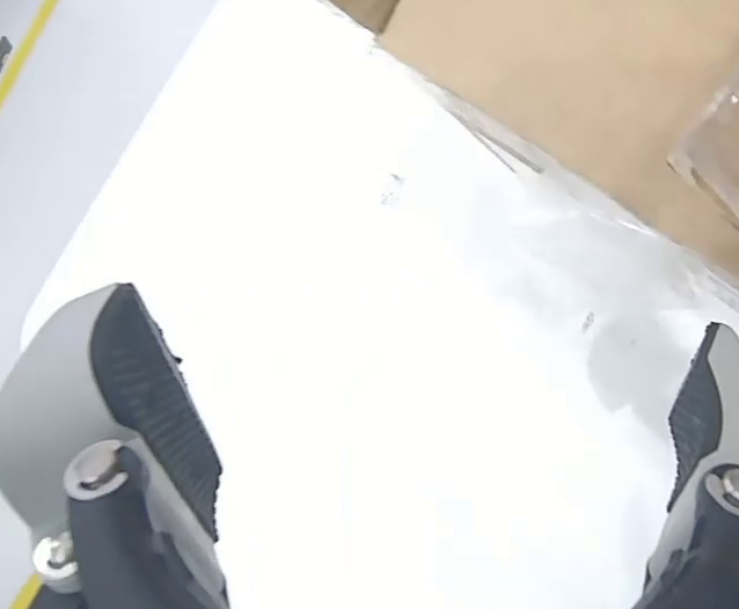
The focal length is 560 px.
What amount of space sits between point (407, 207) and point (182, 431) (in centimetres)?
30.2

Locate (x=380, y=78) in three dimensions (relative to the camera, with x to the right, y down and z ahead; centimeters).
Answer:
(0.8, -16.7, 40.8)

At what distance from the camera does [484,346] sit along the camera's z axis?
0.346m

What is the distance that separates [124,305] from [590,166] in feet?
0.409

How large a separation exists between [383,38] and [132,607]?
0.196 metres

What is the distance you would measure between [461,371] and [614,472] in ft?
0.359

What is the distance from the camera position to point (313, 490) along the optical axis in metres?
0.406

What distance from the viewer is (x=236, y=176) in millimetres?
477

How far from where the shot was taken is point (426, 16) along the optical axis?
0.639 feet

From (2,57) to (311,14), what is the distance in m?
2.171

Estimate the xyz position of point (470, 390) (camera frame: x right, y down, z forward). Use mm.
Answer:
(64, 55, 348)

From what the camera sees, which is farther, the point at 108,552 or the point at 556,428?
the point at 556,428

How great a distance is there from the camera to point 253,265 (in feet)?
1.503

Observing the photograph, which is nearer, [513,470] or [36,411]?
[36,411]

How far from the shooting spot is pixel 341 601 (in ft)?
1.254

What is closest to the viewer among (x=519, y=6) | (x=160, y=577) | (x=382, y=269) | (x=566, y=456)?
(x=160, y=577)

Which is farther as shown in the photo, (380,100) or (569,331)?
(380,100)

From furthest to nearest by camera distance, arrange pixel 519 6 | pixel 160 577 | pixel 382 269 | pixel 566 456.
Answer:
pixel 382 269
pixel 566 456
pixel 519 6
pixel 160 577

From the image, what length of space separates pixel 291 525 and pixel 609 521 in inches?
8.96

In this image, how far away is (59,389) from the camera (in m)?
0.089

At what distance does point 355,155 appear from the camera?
1.361 ft

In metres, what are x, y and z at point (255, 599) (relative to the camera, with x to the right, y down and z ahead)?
(-0.086, 0.221, 0.422)

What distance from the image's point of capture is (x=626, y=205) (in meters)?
0.147
